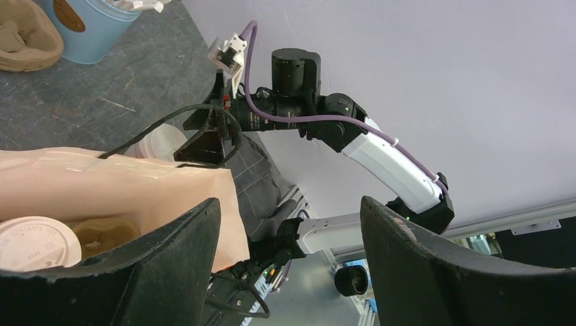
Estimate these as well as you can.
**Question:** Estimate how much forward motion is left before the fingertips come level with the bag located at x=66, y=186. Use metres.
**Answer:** 0.089 m

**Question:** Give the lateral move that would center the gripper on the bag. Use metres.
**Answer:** left by 0.224 m

